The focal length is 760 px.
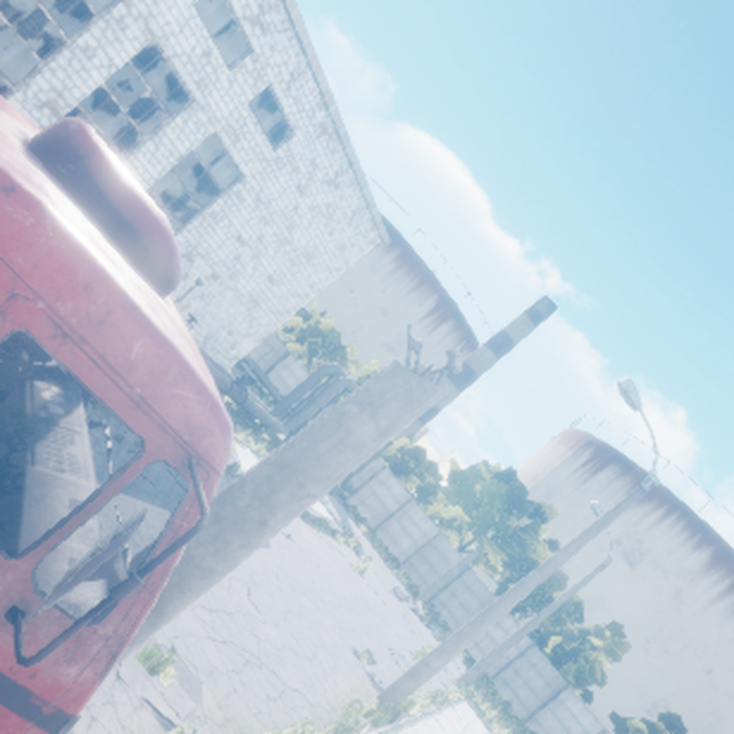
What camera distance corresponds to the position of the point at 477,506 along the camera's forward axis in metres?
55.0

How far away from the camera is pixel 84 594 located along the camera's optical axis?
3425 mm

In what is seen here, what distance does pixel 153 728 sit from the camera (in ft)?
28.4

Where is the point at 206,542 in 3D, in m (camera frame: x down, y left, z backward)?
(1.09, 1.02, -4.62)

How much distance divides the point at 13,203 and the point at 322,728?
13.6 meters

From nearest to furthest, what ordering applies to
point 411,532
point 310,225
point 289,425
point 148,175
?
point 148,175 → point 310,225 → point 289,425 → point 411,532

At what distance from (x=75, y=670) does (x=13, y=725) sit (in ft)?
1.22

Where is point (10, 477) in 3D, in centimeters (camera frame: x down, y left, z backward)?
(70, 225, -458)

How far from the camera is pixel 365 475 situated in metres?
53.0

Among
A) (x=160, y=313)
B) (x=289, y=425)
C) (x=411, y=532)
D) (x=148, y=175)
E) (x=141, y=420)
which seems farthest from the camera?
(x=411, y=532)

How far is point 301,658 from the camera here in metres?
16.0

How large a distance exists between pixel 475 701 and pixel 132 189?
34.7 metres

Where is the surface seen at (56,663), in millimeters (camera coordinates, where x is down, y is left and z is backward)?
(1287, 1359, -3165)

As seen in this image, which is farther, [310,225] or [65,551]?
[310,225]

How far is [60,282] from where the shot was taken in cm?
266

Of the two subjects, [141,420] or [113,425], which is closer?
[141,420]

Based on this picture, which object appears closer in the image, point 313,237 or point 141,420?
point 141,420

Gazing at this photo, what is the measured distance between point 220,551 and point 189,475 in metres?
1.69

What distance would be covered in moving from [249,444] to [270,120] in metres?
13.3

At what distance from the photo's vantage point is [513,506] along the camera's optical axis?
49683 millimetres

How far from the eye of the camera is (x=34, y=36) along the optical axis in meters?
36.1

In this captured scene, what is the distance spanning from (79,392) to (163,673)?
5.46 m

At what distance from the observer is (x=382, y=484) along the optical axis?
52511 millimetres
